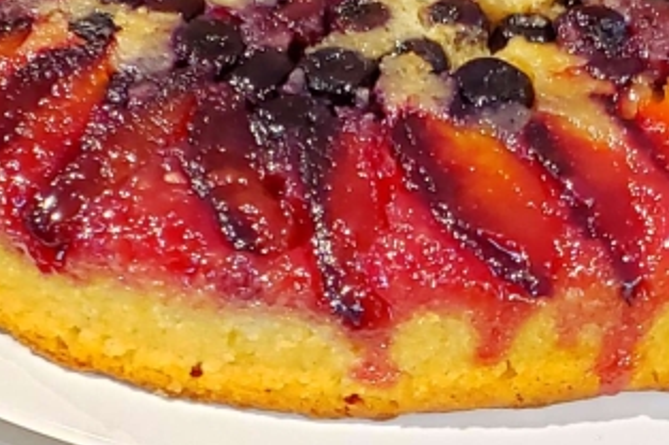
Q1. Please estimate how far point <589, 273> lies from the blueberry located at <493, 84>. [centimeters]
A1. 4.2

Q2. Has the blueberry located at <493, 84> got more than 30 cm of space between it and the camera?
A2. Yep.

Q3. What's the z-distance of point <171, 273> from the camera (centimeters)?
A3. 42.1

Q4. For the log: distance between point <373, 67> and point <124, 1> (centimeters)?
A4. 5.2

